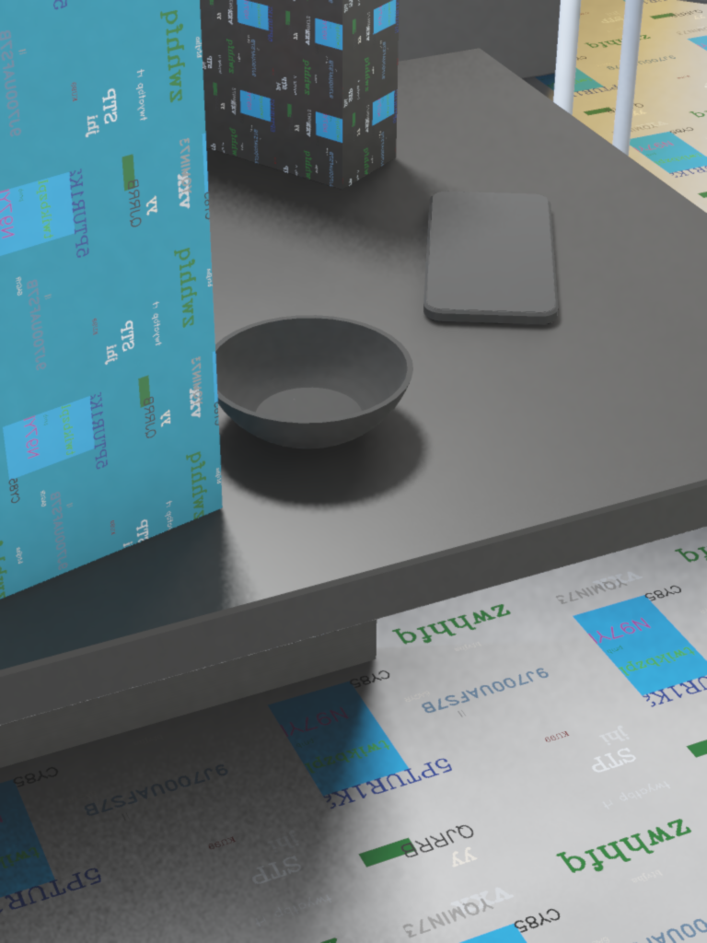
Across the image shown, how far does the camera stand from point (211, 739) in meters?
1.825

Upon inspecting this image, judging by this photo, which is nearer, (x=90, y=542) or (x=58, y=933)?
(x=90, y=542)

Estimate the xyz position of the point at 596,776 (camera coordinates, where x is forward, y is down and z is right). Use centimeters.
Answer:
(178.2, 30.4, 24.1)

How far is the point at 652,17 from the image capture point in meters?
3.567

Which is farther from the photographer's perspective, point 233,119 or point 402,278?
point 233,119

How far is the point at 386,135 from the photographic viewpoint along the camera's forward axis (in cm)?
117.0

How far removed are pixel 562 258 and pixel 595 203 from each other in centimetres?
8.0

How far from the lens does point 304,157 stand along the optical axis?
1155 millimetres

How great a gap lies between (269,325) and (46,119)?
0.260 meters

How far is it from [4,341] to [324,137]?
0.450m

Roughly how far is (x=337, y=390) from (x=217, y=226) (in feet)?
0.704

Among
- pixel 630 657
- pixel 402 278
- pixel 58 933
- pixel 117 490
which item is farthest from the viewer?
pixel 630 657

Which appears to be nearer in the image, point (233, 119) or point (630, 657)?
point (233, 119)

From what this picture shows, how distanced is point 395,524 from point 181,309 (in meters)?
0.149

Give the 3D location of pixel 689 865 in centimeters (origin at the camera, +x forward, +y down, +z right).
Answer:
(168.5, 37.0, 31.7)

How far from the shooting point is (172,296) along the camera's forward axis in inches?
30.63

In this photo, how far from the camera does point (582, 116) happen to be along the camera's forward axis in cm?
315.3

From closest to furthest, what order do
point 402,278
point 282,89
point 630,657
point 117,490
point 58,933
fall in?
point 117,490 → point 402,278 → point 282,89 → point 58,933 → point 630,657

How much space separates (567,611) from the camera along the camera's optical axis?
6.563ft

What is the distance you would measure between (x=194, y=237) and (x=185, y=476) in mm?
121

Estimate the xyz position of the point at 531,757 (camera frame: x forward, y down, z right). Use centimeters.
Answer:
(180.5, 28.8, 18.0)

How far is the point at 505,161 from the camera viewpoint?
1187mm

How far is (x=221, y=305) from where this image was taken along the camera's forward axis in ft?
3.356
